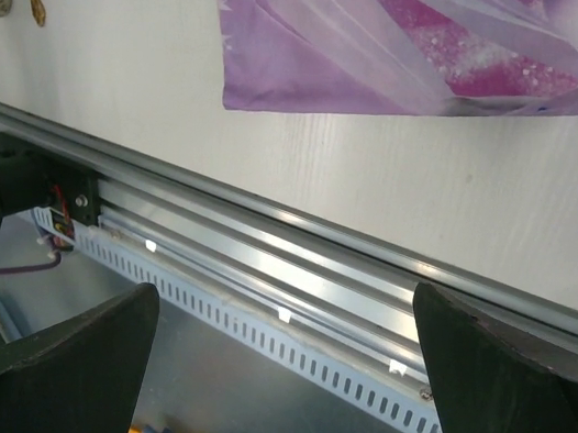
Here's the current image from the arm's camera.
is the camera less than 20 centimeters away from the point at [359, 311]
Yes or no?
no
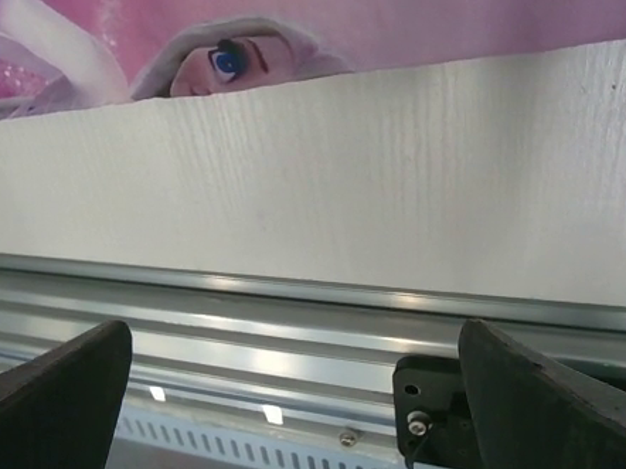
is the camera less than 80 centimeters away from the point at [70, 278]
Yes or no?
yes
